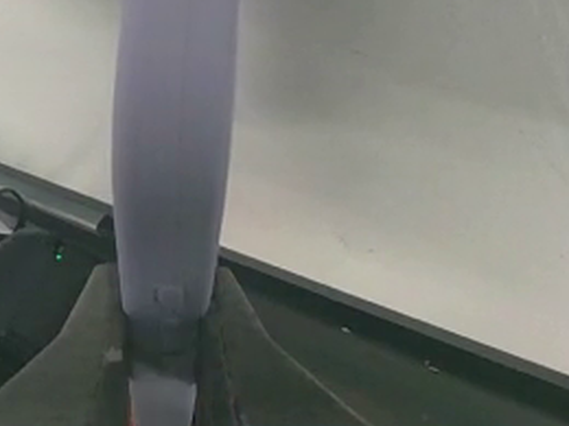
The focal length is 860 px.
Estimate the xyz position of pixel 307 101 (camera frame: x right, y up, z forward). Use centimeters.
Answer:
(0.5, 2.6, 19.9)

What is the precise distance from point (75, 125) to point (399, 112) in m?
0.172

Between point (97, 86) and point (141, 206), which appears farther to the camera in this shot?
point (97, 86)

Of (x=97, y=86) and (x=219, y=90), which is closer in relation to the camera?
(x=219, y=90)

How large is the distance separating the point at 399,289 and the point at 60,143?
0.161m

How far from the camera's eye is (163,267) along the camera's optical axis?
0.102 metres

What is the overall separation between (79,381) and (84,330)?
17 mm

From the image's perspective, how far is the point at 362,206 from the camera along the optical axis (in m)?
0.235

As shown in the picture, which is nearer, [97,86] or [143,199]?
[143,199]

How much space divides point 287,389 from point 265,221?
202mm

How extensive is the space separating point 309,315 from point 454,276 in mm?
121

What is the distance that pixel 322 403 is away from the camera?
3.39 inches

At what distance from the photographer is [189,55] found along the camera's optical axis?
0.279ft

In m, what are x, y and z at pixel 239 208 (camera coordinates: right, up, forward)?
(-0.016, 0.002, 0.292)

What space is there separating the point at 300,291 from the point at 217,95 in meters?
0.260

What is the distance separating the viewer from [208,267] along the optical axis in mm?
104

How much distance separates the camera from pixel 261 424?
0.079 m

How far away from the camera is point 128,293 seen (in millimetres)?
107

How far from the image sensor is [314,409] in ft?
0.276

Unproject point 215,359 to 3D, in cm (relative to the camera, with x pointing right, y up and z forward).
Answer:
(-0.8, -1.7, 9.8)

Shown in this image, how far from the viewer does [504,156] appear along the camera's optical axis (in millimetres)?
175
